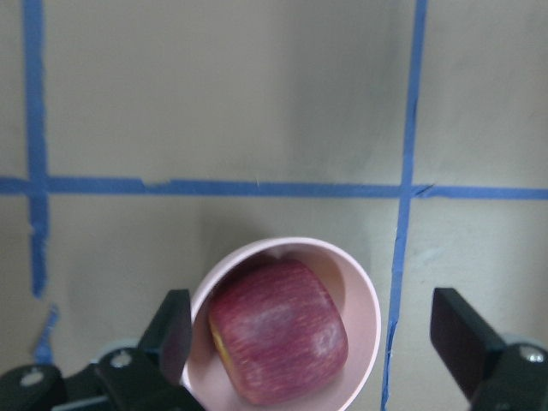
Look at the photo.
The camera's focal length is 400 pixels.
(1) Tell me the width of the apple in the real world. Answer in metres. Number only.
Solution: 0.072
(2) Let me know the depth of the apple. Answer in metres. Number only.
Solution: 0.223
